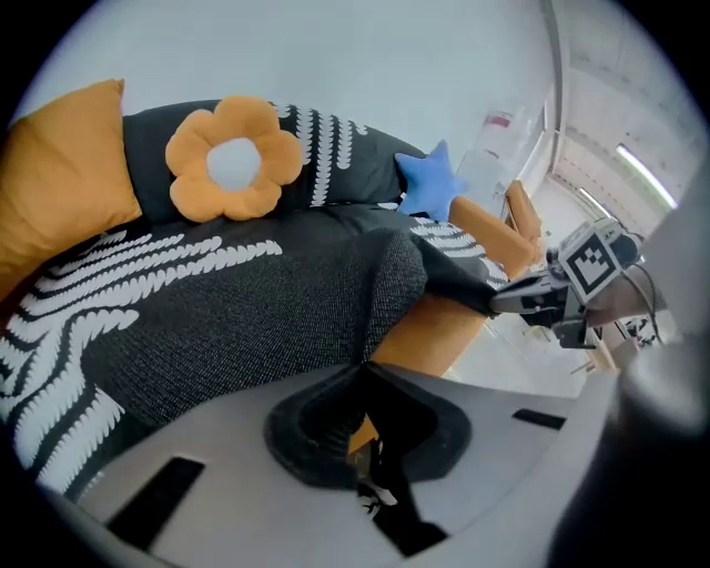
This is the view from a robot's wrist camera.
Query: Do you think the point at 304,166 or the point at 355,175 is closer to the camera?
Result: the point at 304,166
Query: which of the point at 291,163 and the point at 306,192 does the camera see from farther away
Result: the point at 306,192
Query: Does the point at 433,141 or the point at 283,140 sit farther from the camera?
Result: the point at 433,141
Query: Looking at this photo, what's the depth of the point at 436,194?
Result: ~59.5 centimeters
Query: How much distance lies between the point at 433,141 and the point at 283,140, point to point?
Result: ~76.9 centimeters
